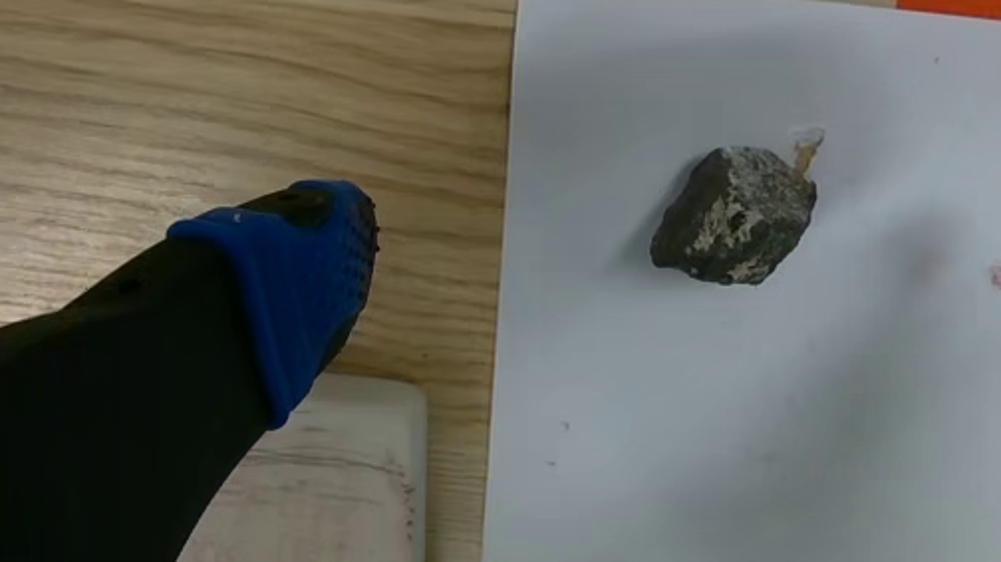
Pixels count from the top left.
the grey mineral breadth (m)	0.020
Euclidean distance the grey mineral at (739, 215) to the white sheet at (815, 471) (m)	0.069
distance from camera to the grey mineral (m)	0.115
